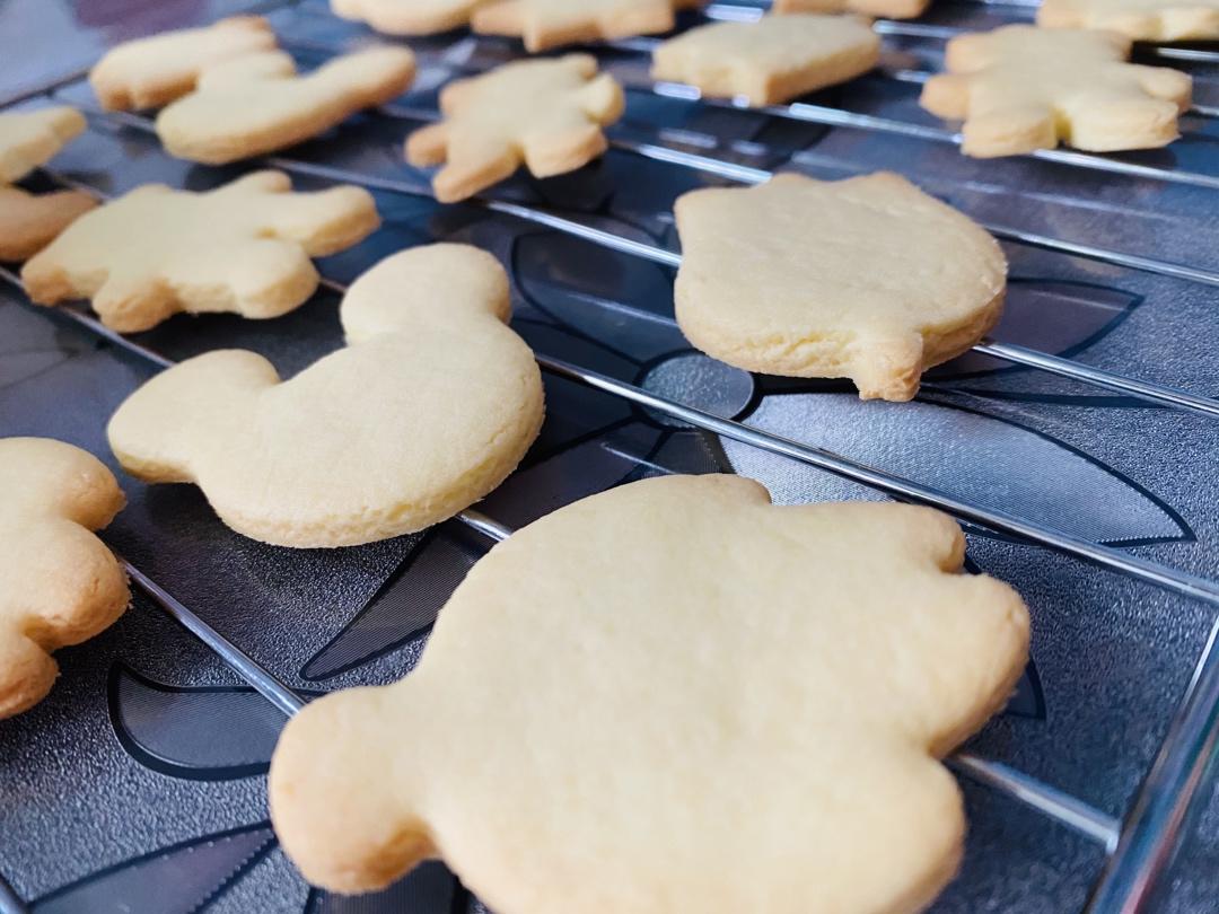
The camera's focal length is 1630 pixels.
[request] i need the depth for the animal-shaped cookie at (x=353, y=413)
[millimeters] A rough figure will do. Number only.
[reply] 208
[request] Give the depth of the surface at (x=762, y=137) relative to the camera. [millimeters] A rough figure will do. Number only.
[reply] 275
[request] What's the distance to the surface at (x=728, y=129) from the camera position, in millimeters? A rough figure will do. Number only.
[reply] 278
